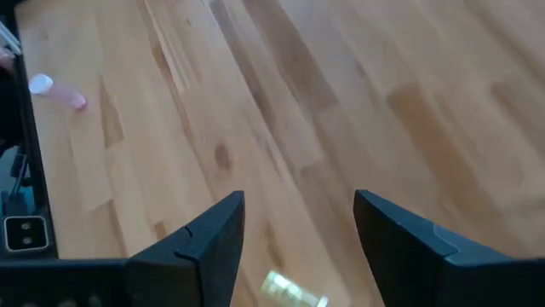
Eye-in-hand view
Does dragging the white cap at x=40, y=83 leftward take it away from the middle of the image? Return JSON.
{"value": "yes"}
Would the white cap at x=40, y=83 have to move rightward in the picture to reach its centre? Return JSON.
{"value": "yes"}
